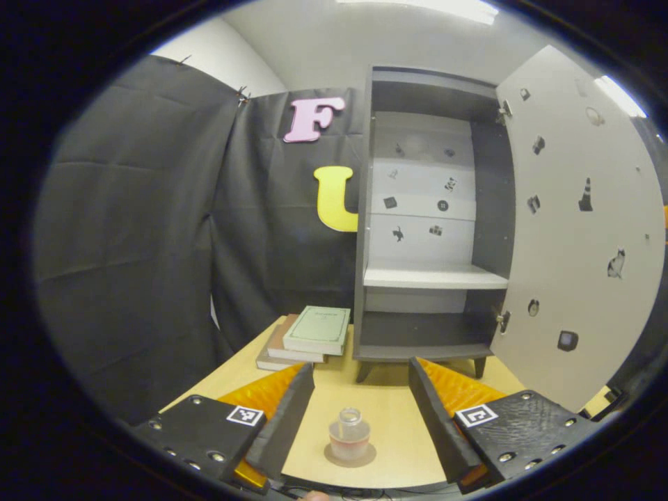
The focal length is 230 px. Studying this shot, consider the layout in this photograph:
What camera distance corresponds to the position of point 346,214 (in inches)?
36.68

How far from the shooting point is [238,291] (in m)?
0.995

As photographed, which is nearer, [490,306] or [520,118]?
[520,118]

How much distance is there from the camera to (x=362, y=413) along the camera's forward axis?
40.6 cm

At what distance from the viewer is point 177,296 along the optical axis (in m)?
0.780

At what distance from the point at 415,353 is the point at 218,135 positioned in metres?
1.395

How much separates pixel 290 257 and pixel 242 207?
0.365m

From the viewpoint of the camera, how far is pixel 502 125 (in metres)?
0.386

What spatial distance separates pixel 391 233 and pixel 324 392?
615 mm

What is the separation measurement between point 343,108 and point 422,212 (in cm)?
79.6

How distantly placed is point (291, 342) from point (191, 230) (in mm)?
720

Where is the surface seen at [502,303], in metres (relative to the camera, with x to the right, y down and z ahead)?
(0.430, 0.156, 0.437)

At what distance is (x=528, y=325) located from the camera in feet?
0.989

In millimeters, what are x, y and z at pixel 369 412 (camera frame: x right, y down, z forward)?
(71, 459, 409)

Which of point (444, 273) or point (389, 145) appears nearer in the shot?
point (444, 273)

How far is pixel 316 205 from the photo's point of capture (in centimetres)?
96.1

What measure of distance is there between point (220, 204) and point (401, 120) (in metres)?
0.934

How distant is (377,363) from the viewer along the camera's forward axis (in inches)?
25.13

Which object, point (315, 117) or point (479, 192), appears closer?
point (479, 192)

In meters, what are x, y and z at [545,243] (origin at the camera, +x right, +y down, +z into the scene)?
(0.406, -0.019, 0.282)

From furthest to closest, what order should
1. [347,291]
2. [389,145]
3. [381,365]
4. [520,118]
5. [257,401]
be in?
1. [347,291]
2. [389,145]
3. [381,365]
4. [520,118]
5. [257,401]

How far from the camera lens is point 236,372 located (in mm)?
548

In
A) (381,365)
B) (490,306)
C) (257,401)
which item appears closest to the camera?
(257,401)
